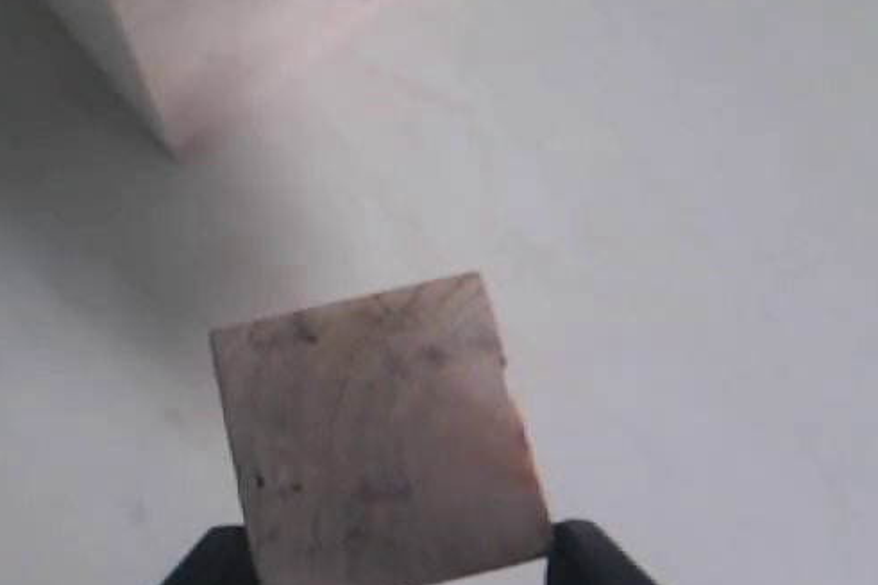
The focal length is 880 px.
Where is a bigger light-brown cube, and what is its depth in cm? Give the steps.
Pixel: (383, 460)
Edges: (238, 475), (518, 414)
Size in the image = sqrt((518 - 238)**2 + (475 - 414)**2) = 287 px
Physical size ~ 3.5 cm
Depth = focal length * physical size / size in the image = 880 * 3.5 / 287 = 10.7 cm
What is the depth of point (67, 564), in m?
0.172
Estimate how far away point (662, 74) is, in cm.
19.3
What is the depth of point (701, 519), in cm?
18.8
